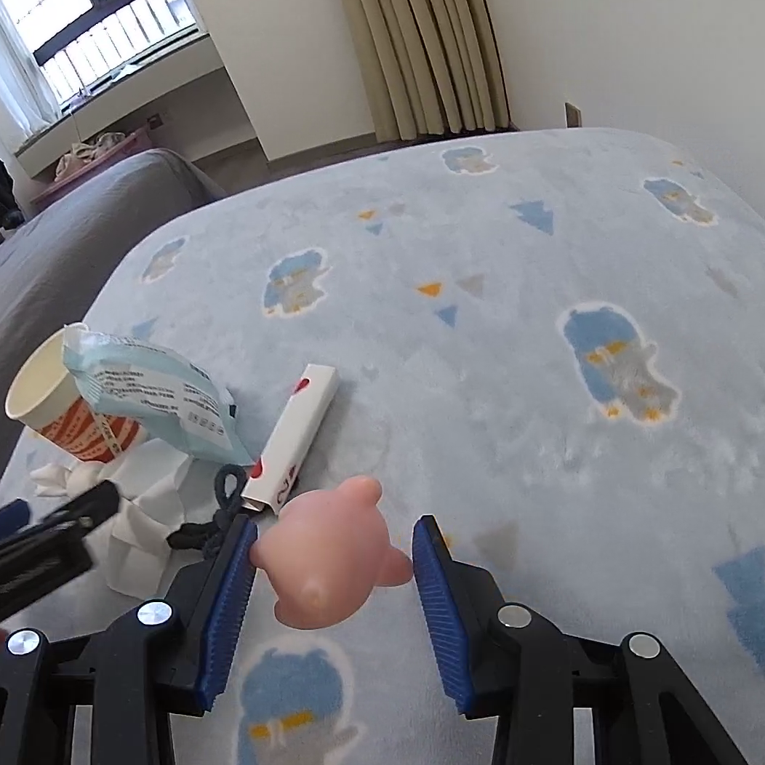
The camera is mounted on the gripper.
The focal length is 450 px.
Measured horizontally, which side edge of the photo is a shorter distance from the red-striped paper cup: left or right? left
Reading this photo right to left, which comes first, the red-striped paper cup or the pink pig toy? the pink pig toy
If sunlight bounced off a mirror at the pink pig toy and landed on the light blue wipes packet at column 122, row 376, which way in the frame would the reflected light travel, right or left? left
If a level laser beam moves downward across the image from its top, which of the light blue wipes packet at column 122, row 376 or the pink pig toy does it cross first? the light blue wipes packet
In a depth map coloured red for near and blue for far, would the light blue wipes packet at column 122, row 376 be redder than the pink pig toy? no
If the camera fired its flash, would the red-striped paper cup catch more of that light than the pink pig toy? no
